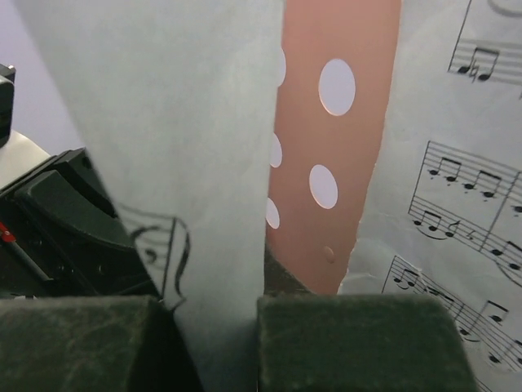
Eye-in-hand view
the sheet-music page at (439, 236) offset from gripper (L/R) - 7.3cm to the right
